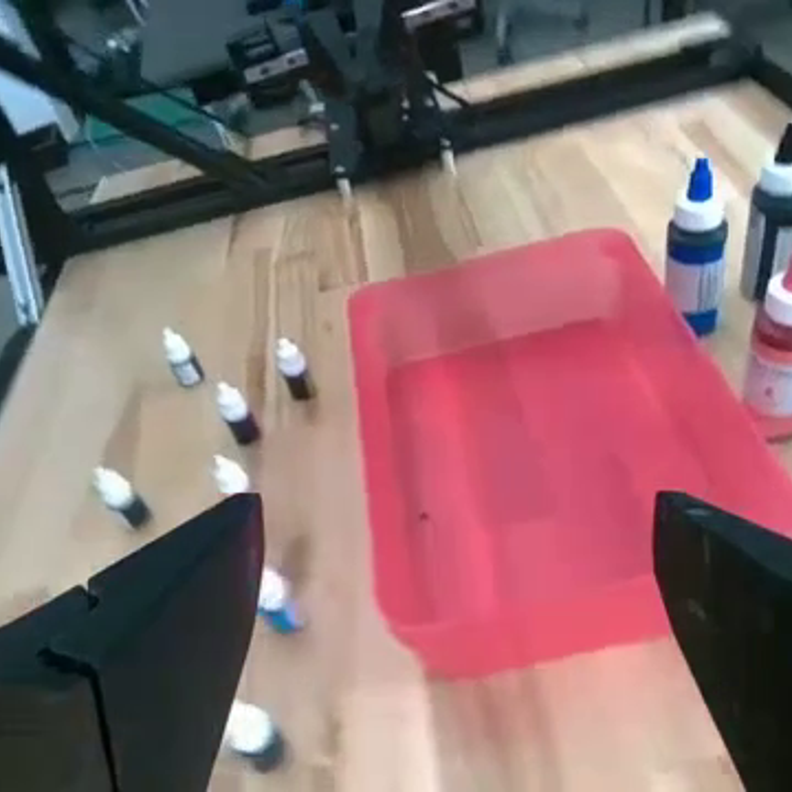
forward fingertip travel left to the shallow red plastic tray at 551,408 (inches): 12.8
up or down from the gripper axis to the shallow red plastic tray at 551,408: down
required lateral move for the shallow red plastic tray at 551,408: right
